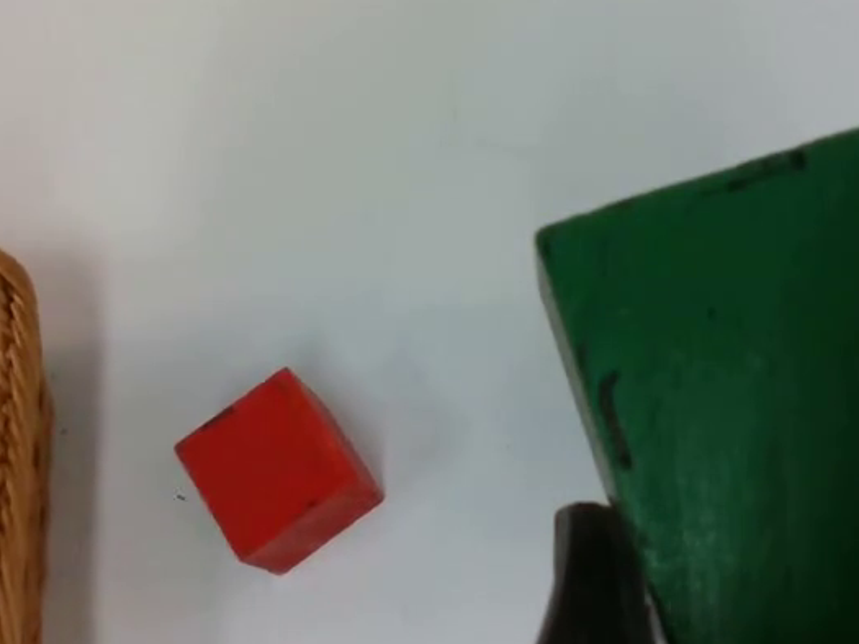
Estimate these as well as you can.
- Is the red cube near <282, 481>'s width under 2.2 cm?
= no
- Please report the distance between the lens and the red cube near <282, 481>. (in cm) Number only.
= 34.5
